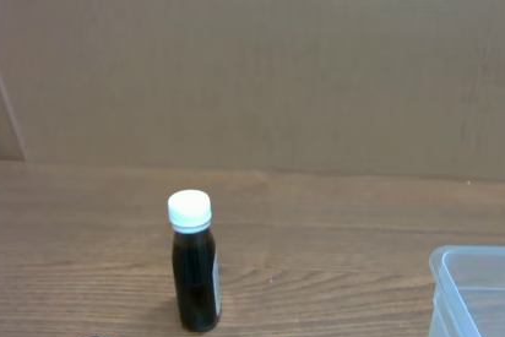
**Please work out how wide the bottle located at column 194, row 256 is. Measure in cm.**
approx. 3.1 cm

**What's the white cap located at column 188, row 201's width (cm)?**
approx. 3.0 cm

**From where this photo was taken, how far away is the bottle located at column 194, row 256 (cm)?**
approx. 29.1 cm

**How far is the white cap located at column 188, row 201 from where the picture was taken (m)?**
approx. 0.285 m

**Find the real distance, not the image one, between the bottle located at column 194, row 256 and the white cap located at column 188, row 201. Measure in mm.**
approx. 41 mm

